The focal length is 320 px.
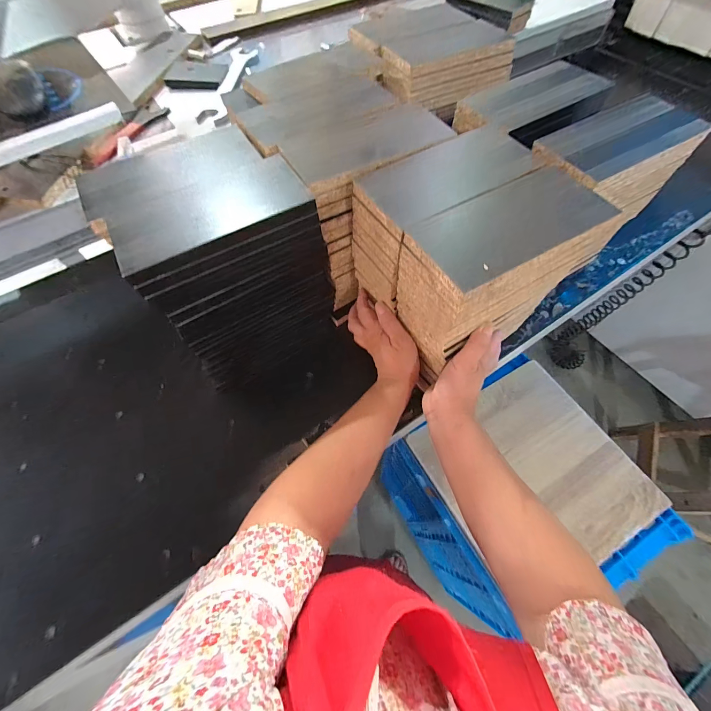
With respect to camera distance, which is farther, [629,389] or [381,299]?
[629,389]

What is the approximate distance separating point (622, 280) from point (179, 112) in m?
1.491

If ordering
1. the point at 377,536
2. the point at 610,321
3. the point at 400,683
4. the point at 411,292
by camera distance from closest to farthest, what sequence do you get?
the point at 400,683
the point at 411,292
the point at 377,536
the point at 610,321

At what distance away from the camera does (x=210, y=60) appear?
748mm

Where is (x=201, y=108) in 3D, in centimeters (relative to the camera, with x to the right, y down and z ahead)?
(-31.4, -50.3, 64.9)

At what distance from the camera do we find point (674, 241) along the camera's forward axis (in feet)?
3.337

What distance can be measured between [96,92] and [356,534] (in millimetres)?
1285

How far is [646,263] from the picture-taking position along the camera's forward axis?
1.113 metres

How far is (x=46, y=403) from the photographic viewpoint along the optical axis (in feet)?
1.527

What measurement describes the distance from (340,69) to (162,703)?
0.644m

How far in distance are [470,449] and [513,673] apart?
16.8 cm

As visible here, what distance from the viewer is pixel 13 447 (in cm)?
44.7

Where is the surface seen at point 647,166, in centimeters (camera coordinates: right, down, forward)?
(32.4, -21.0, 35.5)

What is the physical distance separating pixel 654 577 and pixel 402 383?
155.5 centimetres

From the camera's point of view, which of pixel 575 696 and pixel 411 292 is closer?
pixel 575 696

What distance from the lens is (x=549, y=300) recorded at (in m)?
0.530

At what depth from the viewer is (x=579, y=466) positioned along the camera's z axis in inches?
25.63

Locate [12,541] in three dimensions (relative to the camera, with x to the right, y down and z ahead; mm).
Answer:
(-419, 227, 389)

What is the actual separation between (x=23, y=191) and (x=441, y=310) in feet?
2.341

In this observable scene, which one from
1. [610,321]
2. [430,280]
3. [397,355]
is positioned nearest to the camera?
[430,280]

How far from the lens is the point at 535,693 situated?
203mm

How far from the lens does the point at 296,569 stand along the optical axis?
0.246 metres

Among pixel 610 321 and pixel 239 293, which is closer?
pixel 239 293
